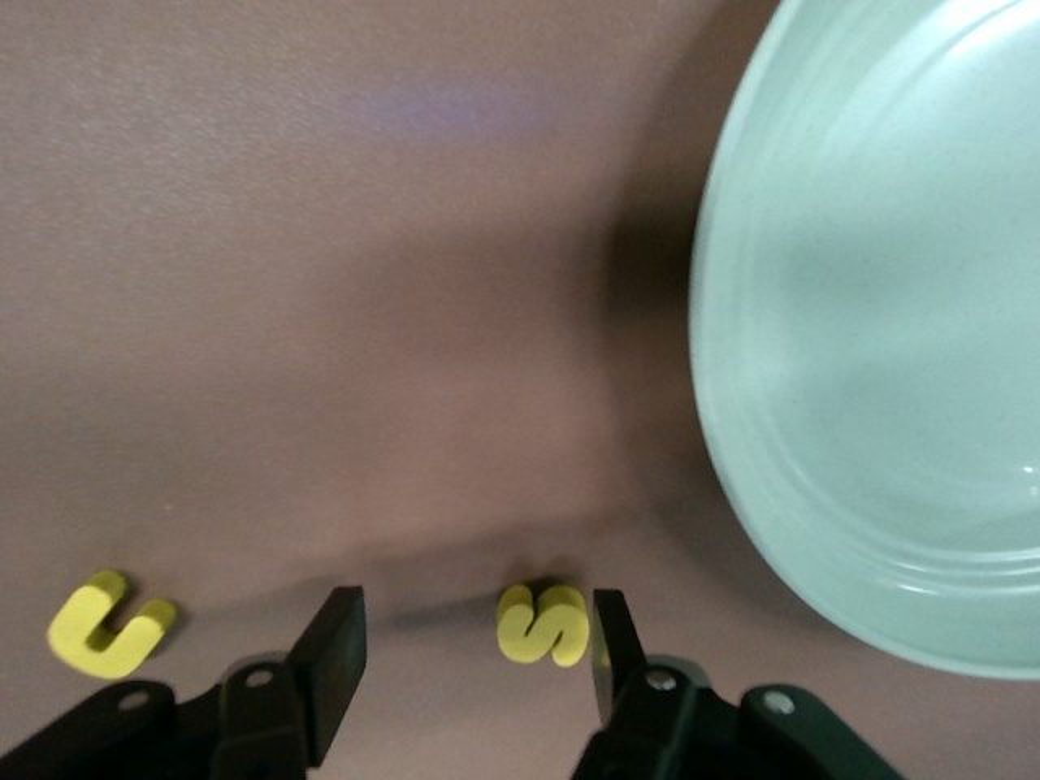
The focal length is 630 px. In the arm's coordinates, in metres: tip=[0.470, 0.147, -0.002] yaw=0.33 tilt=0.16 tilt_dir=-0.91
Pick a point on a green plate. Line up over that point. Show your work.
Green plate: pixel (878, 325)
Spot straight below the gripper: (482, 607)
Error right in the image ~ 0.096 m
Error up in the image ~ 0.076 m
Image right, in the arm's axes = (cos(yaw), sin(yaw)) = (cos(0.33), sin(0.33)) = (0.946, 0.324)
Image up, in the arm's axes = (-sin(yaw), cos(yaw)) = (-0.324, 0.946)
Move = error right * image right + error up * image up = 0.096 * (0.946, 0.324) + 0.076 * (-0.324, 0.946) = (0.066, 0.103) m
Target = tip + move = (0.470, 0.147) + (0.066, 0.103) = (0.536, 0.250) m
Distance to move = sqrt(0.066**2 + 0.103**2) = 0.122 m
Lined up before moving (within 0.02 m)? 0.122 >= 0.02, so no
